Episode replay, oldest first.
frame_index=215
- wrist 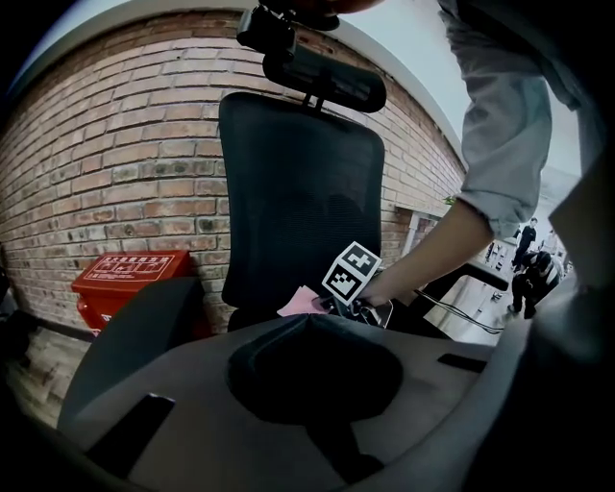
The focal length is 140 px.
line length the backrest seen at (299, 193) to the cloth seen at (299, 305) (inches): 11.1
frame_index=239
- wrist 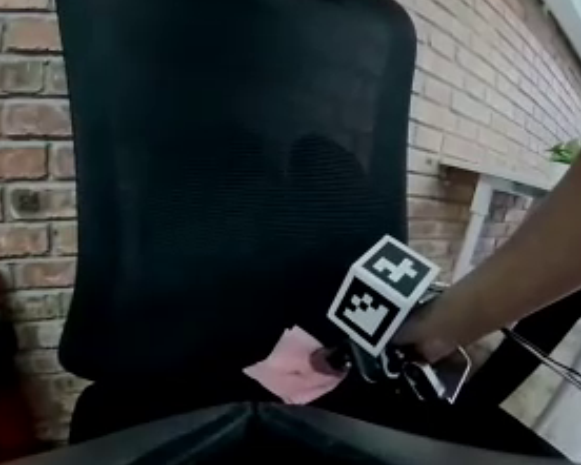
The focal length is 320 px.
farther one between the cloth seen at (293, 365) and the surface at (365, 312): cloth seen at (293, 365)
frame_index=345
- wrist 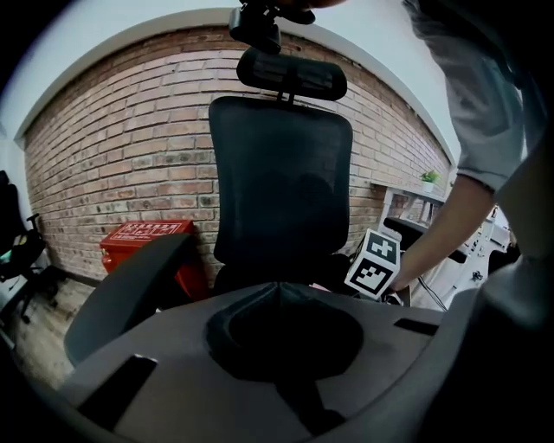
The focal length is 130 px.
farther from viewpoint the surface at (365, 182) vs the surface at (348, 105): surface at (365, 182)
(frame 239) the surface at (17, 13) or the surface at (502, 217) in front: surface at (17, 13)
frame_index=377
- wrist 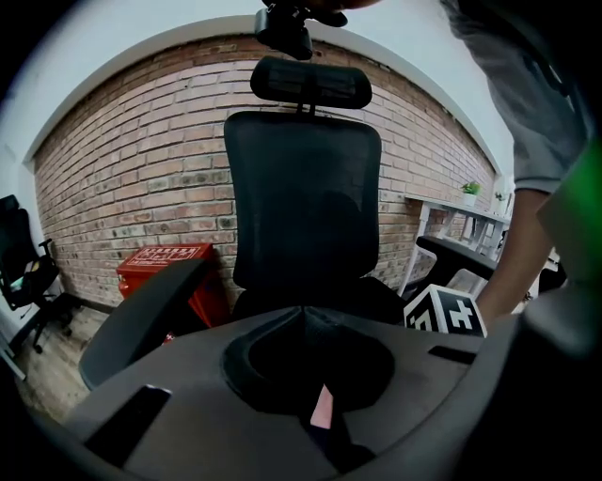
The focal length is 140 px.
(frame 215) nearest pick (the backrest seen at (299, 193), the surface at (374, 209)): backrest seen at (299, 193)
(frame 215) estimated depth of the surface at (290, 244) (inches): 13.9
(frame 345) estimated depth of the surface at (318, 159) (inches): 16.4
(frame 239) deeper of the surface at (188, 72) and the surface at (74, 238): surface at (74, 238)
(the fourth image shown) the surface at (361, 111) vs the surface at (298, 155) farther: surface at (361, 111)
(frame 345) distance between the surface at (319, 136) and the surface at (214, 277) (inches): 32.5
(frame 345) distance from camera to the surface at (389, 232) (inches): 24.0
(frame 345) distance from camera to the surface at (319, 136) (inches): 16.2
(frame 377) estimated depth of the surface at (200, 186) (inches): 18.1
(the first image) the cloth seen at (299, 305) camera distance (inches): 14.0
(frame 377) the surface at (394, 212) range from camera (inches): 27.8
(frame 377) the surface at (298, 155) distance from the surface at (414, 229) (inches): 34.3
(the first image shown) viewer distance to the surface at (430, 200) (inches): 38.2
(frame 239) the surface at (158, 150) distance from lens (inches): 12.1
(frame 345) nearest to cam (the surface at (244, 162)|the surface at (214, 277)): surface at (244, 162)
